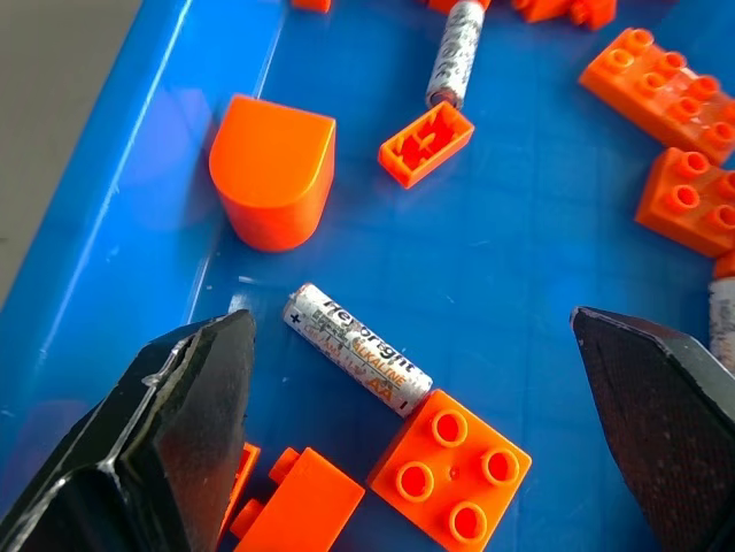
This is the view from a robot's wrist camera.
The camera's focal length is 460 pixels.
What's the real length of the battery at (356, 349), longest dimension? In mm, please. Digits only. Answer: 46
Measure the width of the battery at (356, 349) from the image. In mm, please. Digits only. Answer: 13
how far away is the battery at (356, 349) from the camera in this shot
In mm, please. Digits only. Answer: 125
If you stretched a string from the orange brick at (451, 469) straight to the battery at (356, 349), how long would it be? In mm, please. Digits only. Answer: 39
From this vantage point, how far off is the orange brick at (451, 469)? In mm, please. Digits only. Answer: 111
